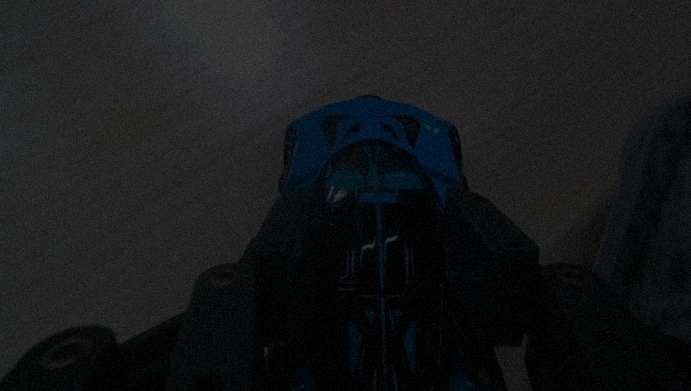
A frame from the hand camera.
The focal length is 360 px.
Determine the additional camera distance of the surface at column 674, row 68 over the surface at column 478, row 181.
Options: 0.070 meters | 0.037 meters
0.037 meters
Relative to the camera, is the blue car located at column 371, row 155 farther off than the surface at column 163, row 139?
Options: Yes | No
No
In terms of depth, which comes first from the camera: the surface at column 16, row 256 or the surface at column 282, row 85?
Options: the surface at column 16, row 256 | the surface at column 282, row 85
the surface at column 16, row 256
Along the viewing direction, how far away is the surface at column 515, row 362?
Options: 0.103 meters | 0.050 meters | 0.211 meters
0.103 meters
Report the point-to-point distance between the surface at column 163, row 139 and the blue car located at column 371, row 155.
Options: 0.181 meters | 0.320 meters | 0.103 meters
0.103 meters
